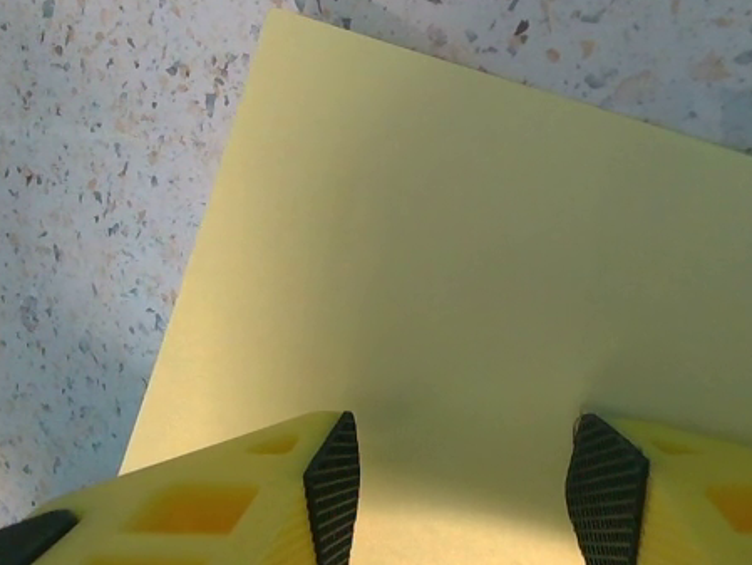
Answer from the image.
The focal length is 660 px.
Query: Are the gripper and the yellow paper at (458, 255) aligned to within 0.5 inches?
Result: No
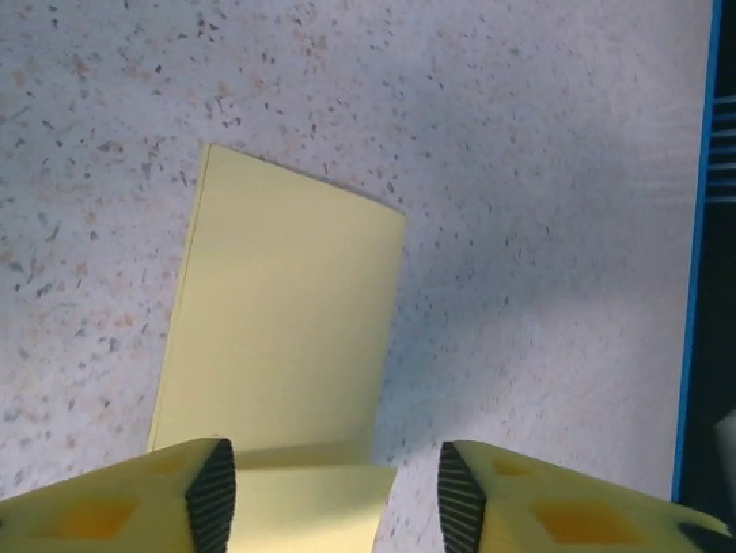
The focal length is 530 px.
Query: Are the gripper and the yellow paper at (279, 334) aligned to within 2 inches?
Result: Yes
